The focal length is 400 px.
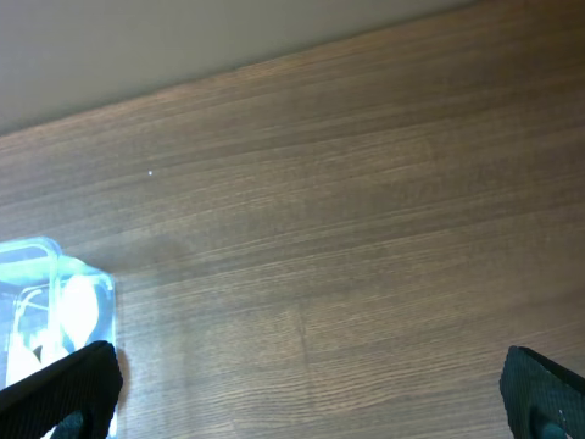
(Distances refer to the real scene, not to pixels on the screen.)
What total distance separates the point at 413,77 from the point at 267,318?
11.97 inches

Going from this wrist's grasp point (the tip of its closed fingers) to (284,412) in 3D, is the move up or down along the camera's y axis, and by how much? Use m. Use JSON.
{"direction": "down", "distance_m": 0.137}

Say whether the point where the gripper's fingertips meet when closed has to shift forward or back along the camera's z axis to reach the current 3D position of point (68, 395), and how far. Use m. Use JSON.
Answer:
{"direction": "back", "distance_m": 0.017}

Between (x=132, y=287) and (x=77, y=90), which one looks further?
(x=77, y=90)

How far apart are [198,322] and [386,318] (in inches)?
7.13

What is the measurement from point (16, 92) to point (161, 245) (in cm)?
23.9

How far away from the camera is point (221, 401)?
36.3 cm

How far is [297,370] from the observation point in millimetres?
361

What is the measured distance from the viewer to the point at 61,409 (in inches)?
2.98

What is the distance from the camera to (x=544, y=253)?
35.7 centimetres

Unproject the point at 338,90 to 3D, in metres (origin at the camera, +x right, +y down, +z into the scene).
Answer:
(0.052, -0.145, 0.443)

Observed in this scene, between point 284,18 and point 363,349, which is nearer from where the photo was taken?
point 363,349

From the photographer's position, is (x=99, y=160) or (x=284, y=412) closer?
(x=284, y=412)

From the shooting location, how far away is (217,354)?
37.6cm

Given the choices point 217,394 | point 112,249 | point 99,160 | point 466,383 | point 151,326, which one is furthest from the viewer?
point 99,160

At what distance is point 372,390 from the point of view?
0.35 m

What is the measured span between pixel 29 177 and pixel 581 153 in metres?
0.60

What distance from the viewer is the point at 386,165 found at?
40.7 cm

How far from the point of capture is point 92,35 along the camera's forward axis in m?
0.40

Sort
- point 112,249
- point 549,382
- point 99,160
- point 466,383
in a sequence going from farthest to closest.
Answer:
point 99,160 → point 112,249 → point 466,383 → point 549,382

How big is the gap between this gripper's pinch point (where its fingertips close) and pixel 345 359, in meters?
0.28

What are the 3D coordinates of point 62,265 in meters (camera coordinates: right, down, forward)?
(-0.220, 0.044, 0.387)

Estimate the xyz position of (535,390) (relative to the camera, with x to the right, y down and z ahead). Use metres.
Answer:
(0.050, 0.035, 0.079)

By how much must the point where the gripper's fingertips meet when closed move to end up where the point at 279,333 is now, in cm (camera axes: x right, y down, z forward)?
(-1.6, 7.3, 27.8)

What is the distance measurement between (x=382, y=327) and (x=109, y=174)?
33.9cm

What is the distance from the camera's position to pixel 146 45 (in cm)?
42.3

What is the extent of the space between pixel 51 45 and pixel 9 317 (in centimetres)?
27.8
